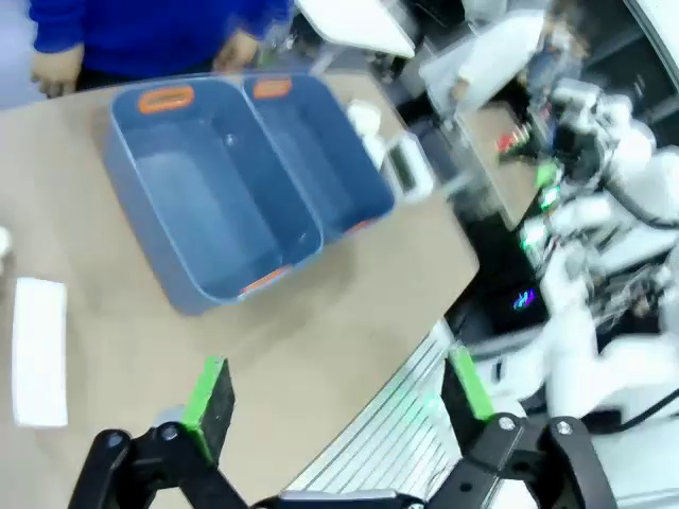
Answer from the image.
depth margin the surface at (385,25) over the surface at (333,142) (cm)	55
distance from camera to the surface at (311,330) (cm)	55
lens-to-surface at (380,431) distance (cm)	77
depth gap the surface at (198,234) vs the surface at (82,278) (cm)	11
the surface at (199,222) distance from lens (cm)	48
